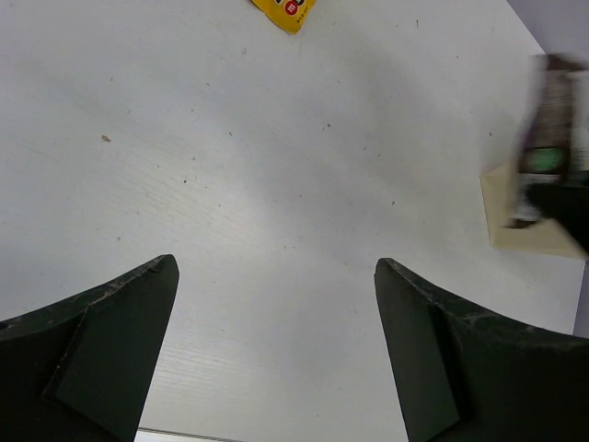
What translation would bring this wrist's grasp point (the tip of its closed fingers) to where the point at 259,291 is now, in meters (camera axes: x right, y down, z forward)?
(-0.023, 0.049, 0.204)

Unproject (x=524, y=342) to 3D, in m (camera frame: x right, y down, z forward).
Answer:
(0.040, 0.020, 0.061)

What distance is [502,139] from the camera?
56.4 cm

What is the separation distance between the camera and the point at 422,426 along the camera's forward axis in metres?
0.098

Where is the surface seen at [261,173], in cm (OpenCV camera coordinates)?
(-2.5, -5.0, 35.5)

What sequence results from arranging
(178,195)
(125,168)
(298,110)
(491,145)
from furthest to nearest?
(491,145) > (298,110) > (178,195) > (125,168)

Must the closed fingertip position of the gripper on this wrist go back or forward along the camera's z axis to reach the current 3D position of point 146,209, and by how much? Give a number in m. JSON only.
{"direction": "forward", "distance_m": 0.152}

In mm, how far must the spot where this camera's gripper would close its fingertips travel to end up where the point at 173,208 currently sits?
190

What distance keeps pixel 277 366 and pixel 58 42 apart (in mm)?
338

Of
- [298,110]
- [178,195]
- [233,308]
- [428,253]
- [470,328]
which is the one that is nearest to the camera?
[470,328]

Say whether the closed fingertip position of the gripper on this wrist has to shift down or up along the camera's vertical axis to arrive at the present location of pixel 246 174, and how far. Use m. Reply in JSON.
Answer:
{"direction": "up", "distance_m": 0.064}

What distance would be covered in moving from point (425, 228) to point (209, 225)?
0.292 meters

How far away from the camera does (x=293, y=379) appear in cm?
37.4

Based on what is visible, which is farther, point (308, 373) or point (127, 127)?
point (308, 373)

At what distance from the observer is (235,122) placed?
340 mm

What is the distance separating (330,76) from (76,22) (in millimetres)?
242

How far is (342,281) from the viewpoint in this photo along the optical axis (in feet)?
1.330

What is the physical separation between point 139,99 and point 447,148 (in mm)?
397

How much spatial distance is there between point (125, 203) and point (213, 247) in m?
0.084

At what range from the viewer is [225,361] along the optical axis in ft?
1.104

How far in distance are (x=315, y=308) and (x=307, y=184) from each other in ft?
0.432

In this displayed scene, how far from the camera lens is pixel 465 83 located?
0.516 meters

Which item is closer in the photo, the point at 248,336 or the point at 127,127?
the point at 127,127

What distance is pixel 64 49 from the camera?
0.888ft

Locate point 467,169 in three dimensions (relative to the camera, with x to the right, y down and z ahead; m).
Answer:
(0.261, -0.079, 0.520)

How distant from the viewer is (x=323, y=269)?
392mm

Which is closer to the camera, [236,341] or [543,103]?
[543,103]
